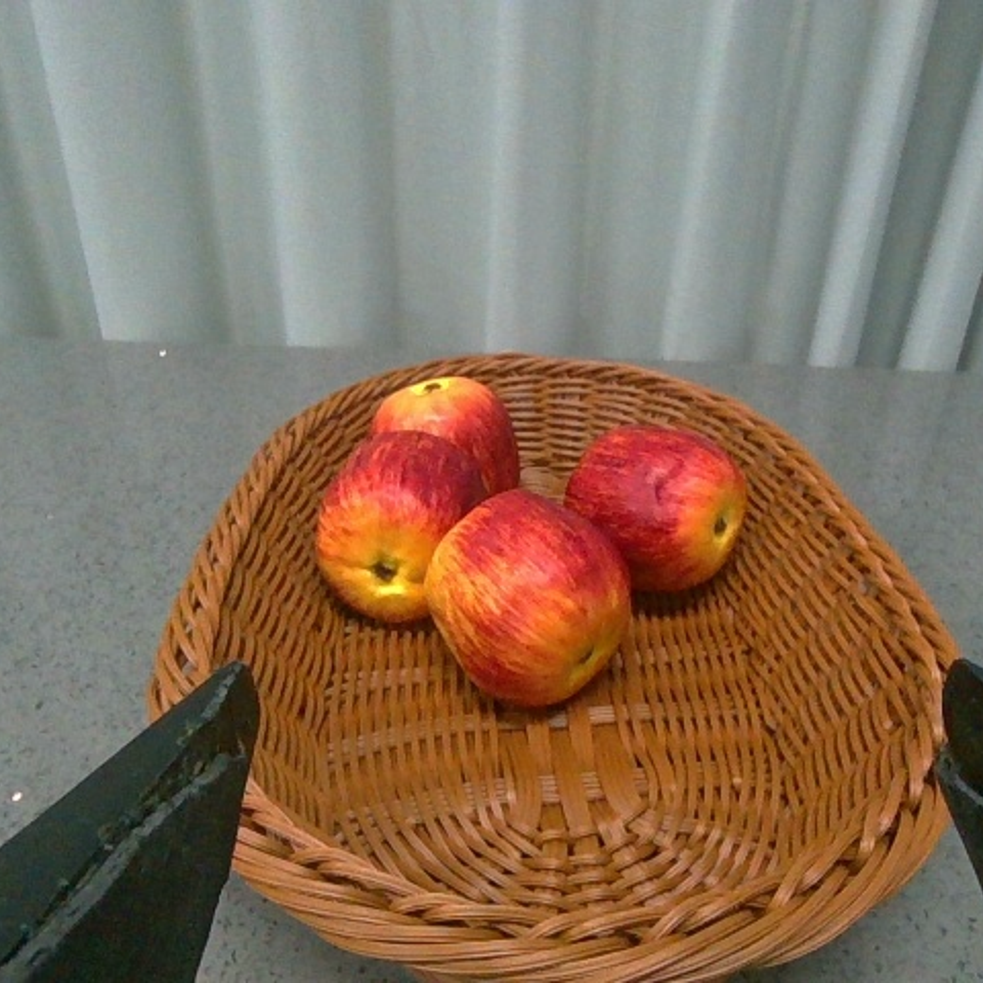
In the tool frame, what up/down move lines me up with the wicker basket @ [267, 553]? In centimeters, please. The gripper's vertical error to the wicker basket @ [267, 553], expressed in its own frame, is 10.2 cm down.
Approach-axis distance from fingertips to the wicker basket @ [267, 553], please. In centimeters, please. Moving straight along its axis, the tool tip reaches the level of the wicker basket @ [267, 553] after 18.1 cm.
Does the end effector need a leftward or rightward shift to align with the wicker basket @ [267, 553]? To bring the tool in line with the wicker basket @ [267, 553], nudge it left.
